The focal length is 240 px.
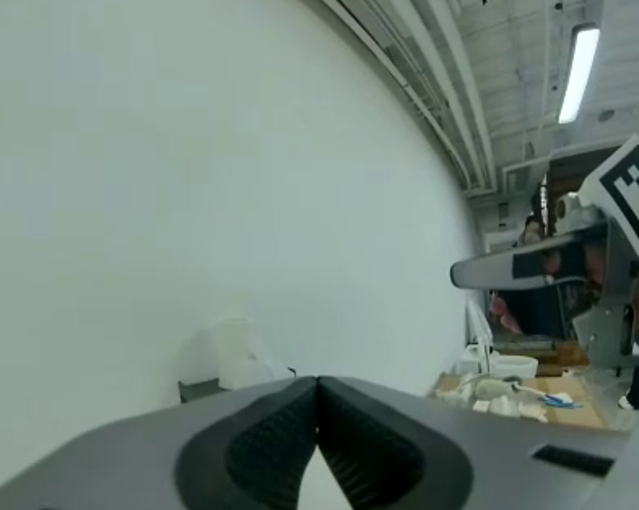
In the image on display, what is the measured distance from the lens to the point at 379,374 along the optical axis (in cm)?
73.3

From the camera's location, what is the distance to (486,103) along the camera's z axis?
5.870 ft

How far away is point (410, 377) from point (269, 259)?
825 millimetres

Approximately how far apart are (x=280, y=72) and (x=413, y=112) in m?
1.552

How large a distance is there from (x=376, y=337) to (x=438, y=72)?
1567mm

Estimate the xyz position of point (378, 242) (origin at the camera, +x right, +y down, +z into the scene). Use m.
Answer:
(0.205, -0.043, 0.848)

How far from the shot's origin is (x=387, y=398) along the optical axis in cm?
8.2

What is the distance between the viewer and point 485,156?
2.308 m

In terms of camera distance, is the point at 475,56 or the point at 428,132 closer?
the point at 475,56

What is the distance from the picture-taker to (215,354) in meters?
0.357

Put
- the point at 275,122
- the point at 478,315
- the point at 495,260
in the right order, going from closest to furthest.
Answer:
the point at 495,260, the point at 275,122, the point at 478,315

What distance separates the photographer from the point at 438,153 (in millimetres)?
2192

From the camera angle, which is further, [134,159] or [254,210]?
[254,210]

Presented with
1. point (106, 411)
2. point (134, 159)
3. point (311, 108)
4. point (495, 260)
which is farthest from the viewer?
point (311, 108)

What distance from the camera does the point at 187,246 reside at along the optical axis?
354mm

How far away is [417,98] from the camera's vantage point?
4.742ft

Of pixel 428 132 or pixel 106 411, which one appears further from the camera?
pixel 428 132

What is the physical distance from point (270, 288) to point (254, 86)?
1.545ft

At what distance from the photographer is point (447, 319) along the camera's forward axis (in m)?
1.520

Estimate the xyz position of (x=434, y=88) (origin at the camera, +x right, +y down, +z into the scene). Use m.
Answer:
(0.835, -1.204, 1.497)

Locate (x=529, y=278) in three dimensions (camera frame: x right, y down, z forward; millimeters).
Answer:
(152, 16, 148)

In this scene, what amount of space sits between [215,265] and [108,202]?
18.8 cm

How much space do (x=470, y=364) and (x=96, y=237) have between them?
171.1 cm
